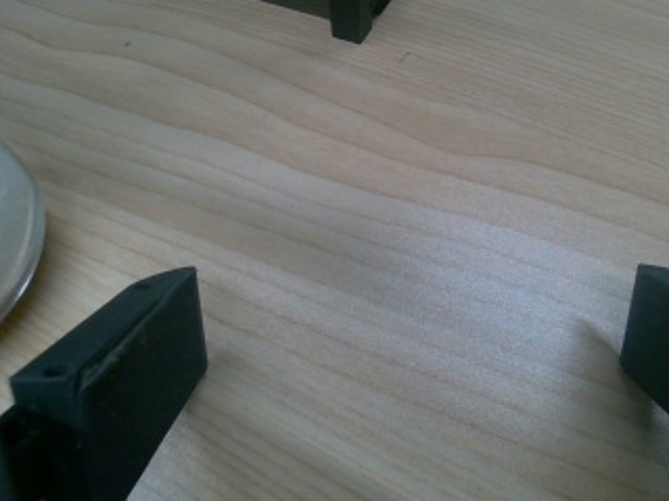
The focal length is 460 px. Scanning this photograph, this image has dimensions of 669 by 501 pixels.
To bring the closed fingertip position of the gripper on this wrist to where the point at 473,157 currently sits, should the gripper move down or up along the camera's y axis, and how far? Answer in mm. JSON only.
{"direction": "up", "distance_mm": 42}

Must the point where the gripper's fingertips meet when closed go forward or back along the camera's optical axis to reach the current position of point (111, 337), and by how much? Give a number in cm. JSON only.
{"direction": "back", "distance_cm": 4.3}

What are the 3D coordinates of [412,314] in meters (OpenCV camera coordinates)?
(0.024, 0.020, 0.139)

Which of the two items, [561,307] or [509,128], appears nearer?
[561,307]

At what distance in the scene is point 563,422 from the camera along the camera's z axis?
120 millimetres

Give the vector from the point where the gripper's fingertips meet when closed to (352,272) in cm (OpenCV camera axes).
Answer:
(-1.1, 0.0, 3.5)

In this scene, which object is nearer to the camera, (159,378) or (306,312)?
(159,378)

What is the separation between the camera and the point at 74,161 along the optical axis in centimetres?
17.6

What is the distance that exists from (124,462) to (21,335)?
0.10m

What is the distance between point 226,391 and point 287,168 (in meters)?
0.08

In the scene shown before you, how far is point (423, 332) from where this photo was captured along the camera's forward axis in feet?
0.44

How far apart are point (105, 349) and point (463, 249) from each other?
112 mm

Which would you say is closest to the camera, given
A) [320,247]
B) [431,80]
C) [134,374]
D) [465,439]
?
[134,374]

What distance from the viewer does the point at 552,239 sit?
148 mm

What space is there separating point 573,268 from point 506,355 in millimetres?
39

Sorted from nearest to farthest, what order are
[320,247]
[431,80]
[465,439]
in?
[465,439] < [320,247] < [431,80]

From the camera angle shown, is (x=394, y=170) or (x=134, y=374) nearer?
(x=134, y=374)

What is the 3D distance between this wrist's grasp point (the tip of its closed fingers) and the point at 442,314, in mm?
34

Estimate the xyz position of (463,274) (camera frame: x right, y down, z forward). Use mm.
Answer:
(42, 8, 144)

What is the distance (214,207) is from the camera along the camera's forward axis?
0.16 m

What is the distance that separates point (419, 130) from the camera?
0.17m

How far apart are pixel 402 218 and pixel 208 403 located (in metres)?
0.08

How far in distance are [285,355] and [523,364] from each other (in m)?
0.07

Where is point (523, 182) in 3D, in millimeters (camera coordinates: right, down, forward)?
(69, -25, 160)

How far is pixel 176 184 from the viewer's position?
16.8 cm

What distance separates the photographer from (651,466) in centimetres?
11.3

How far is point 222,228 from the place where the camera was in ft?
0.52
